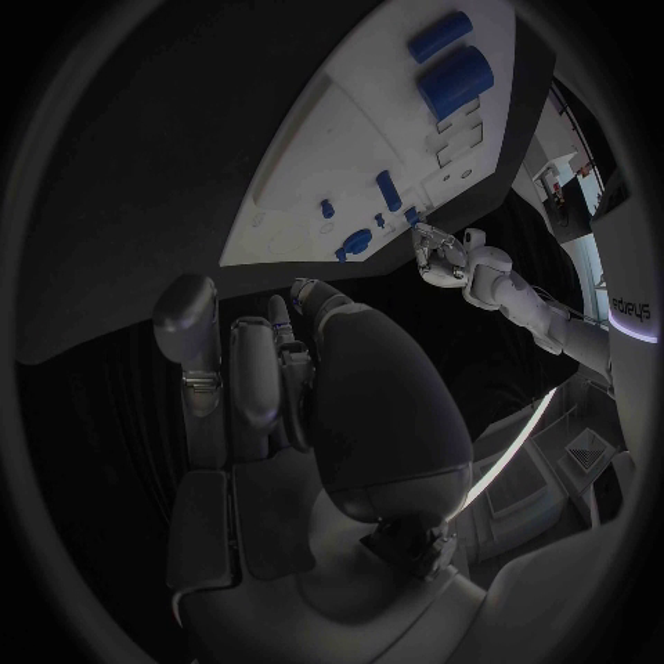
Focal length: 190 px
Query: 60 millimetres — is the point at (287, 147) closer than that to the camera? Return a boolean.
Result: false
Query: Depth estimate for the point at (296, 159), please. Answer in mm. No need to be exact. Don't use digits.
Result: one hundred twenty millimetres
Query: Which is farther out, the point at (241, 251) or the point at (392, 260)?
Result: the point at (392, 260)
Query: How far does the point at (241, 251) sit from the point at (296, 159) in mm? No need to be exact. Don't use digits.
Result: one hundred thirty-two millimetres
Query: I need the actual distance from the point at (307, 190) to the point at (392, 260), not the on-screen one. Answer in mm. No need to be exact. Don't use digits.
Result: five hundred seventy-nine millimetres
Query: Say which is more distant from the camera: the point at (368, 187) or the point at (332, 233).
Result: the point at (332, 233)
Query: From this vantage point, how far off is the point at (307, 190) in mm? No need to be exact. Don't use digits.
Result: one hundred fifty-eight millimetres
Query: In three-dimensional space, how far apart are the point at (368, 187) and the point at (332, 233) in mm? No need to be exact. Don't use digits.
Result: one hundred nine millimetres
